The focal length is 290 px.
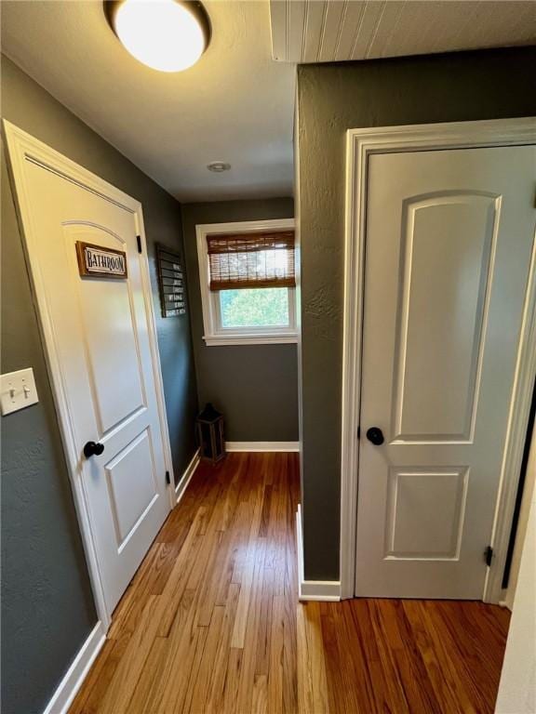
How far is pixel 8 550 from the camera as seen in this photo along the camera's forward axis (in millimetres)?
917

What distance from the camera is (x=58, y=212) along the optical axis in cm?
114

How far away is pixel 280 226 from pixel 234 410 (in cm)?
175

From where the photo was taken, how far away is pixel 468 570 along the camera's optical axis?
1371 millimetres

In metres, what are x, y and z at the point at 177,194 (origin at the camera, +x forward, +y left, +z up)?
(2.30, 0.73, 1.30)

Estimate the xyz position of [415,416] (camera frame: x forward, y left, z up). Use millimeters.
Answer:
(1229, -633, -254)

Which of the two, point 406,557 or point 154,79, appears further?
point 406,557

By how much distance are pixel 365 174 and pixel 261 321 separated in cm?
172

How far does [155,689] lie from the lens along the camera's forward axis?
44.6 inches

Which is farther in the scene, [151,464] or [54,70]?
[151,464]

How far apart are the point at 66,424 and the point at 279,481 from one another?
68.7 inches

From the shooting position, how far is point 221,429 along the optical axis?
2.70m

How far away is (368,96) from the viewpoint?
103cm

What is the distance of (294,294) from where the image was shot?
2578 mm

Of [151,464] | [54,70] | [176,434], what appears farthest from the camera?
[176,434]

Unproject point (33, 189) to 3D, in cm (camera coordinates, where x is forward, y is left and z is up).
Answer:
(102, 84, 60)

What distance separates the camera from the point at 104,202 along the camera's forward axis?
1441mm

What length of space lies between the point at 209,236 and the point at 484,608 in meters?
3.00

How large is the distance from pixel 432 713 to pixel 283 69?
2427 millimetres

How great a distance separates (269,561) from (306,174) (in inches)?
78.1

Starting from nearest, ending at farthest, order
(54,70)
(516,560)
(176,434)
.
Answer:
(54,70) < (516,560) < (176,434)

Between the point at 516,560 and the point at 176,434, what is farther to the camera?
the point at 176,434

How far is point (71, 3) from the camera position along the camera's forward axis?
0.81 m
